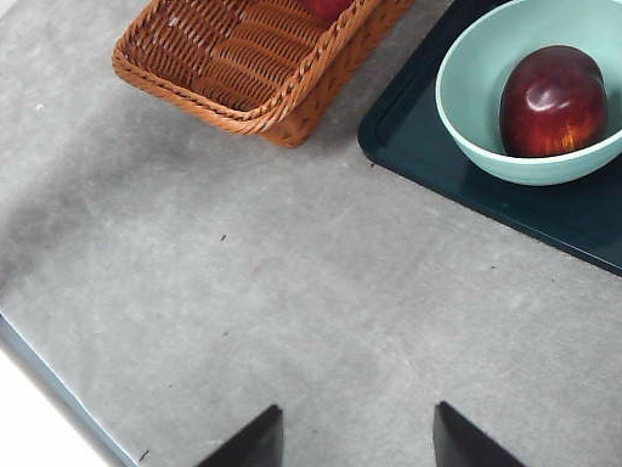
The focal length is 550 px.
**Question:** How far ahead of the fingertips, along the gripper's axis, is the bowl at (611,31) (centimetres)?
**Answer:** Around 24.3 centimetres forward.

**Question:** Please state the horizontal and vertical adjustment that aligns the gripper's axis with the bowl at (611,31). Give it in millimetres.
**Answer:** Go 146 millimetres right and 97 millimetres up.

